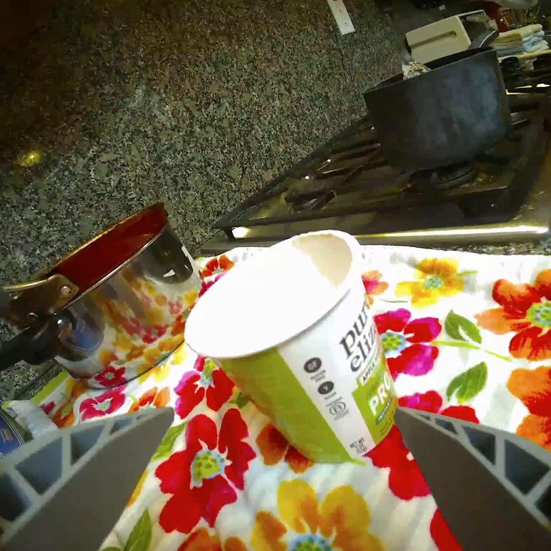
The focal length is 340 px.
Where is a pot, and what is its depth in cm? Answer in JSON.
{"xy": [438, 117], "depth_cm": 30.1}
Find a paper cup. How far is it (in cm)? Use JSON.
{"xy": [306, 278], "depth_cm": 16.9}
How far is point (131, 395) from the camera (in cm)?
32.0
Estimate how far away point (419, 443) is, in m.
0.097
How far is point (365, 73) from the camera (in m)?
0.917
